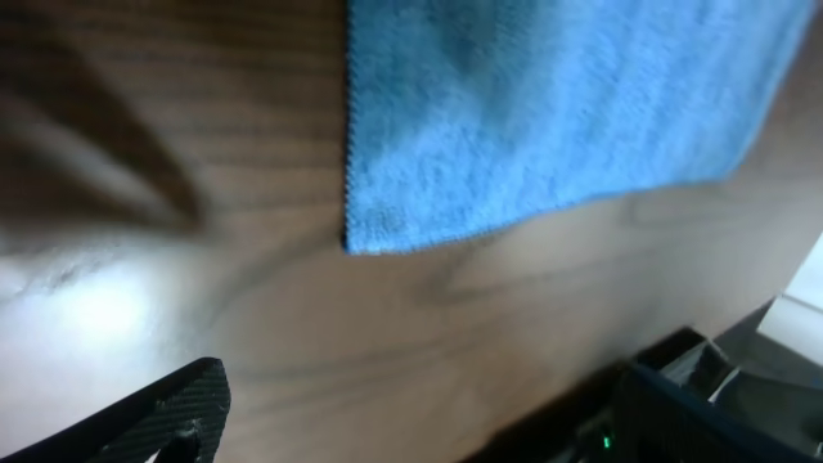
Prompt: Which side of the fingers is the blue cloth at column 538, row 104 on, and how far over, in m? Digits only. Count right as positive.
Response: 0.05

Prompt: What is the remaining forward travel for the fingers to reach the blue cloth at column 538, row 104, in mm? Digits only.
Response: 89

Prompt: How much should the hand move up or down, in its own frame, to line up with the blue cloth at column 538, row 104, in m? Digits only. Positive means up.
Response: 0.05

